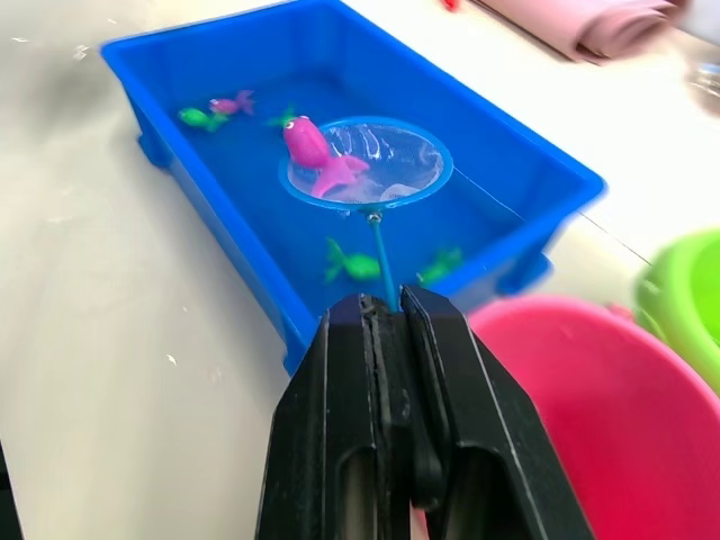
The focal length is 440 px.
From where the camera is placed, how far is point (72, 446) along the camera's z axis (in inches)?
8.90

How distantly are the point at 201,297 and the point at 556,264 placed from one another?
0.763 ft

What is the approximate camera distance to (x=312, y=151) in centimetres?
21.2

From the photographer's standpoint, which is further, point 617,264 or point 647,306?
point 617,264

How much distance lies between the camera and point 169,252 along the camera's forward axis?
300mm

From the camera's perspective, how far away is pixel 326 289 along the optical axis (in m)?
0.272

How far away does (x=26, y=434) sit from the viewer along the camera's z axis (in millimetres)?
228

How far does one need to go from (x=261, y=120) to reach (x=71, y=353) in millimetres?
221

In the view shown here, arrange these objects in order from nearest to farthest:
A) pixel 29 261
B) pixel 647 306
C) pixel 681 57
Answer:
pixel 647 306, pixel 29 261, pixel 681 57

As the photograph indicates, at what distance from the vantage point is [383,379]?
0.064 m

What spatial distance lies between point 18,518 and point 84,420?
0.047 meters

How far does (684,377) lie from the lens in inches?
6.34

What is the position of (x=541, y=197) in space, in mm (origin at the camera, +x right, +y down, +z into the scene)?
(115, -44, 279)

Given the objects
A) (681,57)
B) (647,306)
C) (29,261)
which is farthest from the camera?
(681,57)

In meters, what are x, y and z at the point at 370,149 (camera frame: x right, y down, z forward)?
(0.005, -0.056, 0.211)

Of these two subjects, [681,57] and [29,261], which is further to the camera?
[681,57]

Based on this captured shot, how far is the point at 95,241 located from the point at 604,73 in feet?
1.723

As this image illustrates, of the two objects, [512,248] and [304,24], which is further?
[304,24]

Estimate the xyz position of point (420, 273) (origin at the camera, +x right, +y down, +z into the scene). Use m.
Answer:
(0.037, 0.005, 0.275)

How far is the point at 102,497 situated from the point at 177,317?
0.101 metres

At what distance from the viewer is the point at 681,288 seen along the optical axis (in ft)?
0.616

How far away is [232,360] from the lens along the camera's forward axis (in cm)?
25.6

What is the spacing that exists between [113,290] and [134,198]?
81 millimetres
